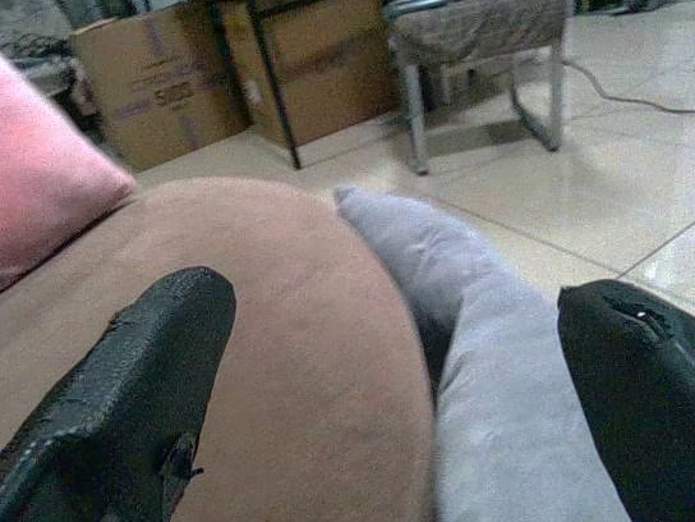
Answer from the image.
How much extra distance from the camera does the spot at pixel 251,302 have compared with the pillow located at 528,463?
Answer: about 112 mm
Please tell me the depth of the spot at pixel 14,246 as seen from the camera.
Answer: about 542 mm
The spot at pixel 309,202 — depth?
Answer: about 576 mm
what is distance of the spot at pixel 280,205 to the camera
Answer: about 564 mm
Tell me if the spot at pixel 252,449 is nearer to the camera than 400 mm. Answer yes or no.
Answer: yes
Quick one: depth of the spot at pixel 326,427?
Answer: about 293 mm
